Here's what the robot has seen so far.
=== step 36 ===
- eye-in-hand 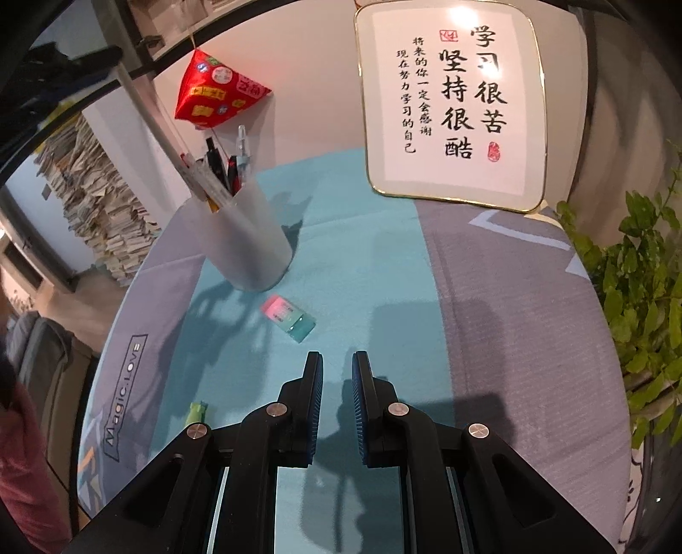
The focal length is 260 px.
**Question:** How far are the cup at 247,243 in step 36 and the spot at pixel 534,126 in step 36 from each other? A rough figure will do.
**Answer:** 287 millimetres

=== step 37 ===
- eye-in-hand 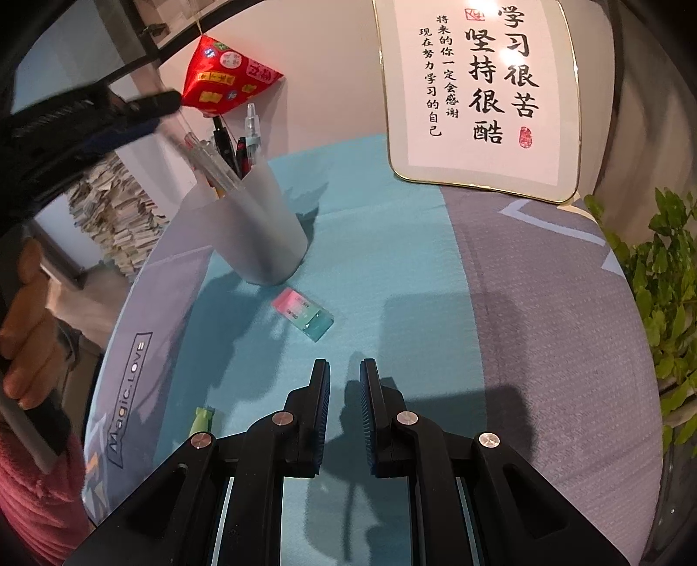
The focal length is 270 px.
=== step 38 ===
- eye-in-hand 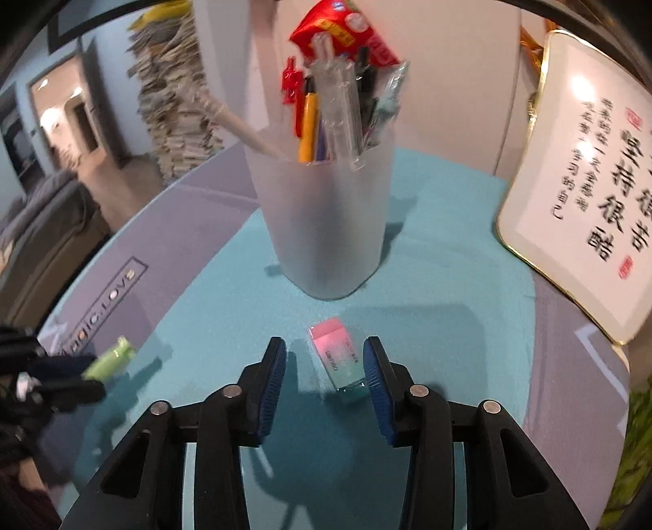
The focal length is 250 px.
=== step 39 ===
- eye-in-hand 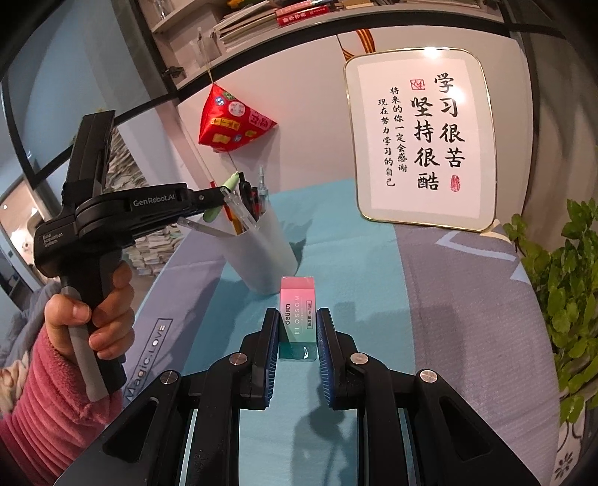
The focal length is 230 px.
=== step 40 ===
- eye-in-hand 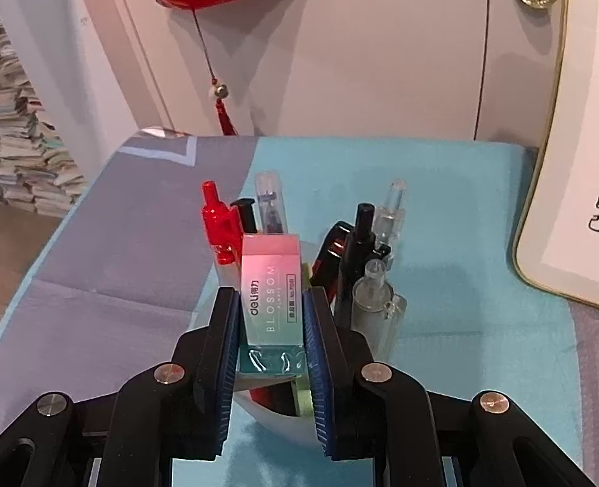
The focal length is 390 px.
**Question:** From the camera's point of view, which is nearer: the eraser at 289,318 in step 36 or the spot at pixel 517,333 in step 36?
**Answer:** the spot at pixel 517,333 in step 36

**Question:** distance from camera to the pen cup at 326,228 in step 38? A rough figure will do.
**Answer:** 114 millimetres

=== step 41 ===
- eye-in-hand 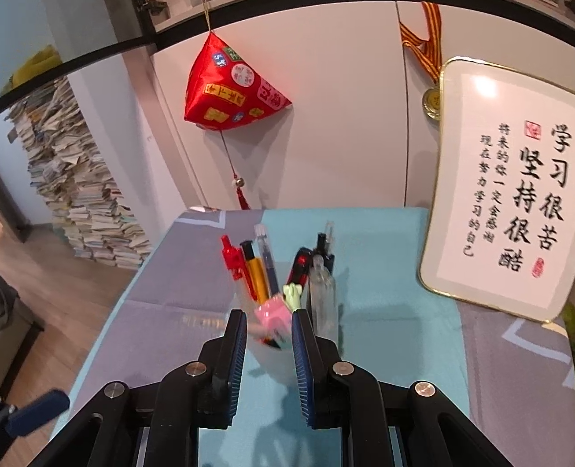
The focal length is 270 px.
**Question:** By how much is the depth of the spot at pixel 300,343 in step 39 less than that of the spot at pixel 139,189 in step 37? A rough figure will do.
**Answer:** 592 millimetres

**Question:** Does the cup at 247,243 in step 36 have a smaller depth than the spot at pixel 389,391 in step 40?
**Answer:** no

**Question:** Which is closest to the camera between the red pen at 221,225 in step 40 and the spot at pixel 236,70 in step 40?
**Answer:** the red pen at 221,225 in step 40

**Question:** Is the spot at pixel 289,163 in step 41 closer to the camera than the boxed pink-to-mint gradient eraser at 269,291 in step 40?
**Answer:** no

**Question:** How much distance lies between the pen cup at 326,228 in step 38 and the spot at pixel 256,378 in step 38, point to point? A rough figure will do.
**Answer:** 71 millimetres

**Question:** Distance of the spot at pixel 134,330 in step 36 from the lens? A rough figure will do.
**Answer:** 262 millimetres

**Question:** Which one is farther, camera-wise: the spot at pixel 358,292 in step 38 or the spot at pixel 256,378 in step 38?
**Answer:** the spot at pixel 358,292 in step 38

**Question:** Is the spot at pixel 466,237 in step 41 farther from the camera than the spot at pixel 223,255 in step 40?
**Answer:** yes

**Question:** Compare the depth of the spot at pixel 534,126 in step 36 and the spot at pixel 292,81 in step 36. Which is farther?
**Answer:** the spot at pixel 292,81 in step 36

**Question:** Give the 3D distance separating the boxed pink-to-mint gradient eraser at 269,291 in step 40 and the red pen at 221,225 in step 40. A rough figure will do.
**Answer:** 32 millimetres

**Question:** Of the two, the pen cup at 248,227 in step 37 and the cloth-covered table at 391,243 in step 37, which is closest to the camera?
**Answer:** the pen cup

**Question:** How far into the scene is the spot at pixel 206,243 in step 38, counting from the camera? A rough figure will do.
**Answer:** 204 millimetres

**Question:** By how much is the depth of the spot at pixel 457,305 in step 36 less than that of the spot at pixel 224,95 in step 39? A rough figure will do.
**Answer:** 276 millimetres

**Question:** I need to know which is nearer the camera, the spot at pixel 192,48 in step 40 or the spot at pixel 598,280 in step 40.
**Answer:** the spot at pixel 598,280 in step 40

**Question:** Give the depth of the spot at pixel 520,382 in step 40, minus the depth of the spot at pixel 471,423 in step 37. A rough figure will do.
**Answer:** 67 millimetres

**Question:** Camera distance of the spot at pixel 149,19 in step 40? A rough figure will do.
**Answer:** 491 millimetres

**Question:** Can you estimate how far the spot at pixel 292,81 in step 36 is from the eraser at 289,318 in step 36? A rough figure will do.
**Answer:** 520 millimetres

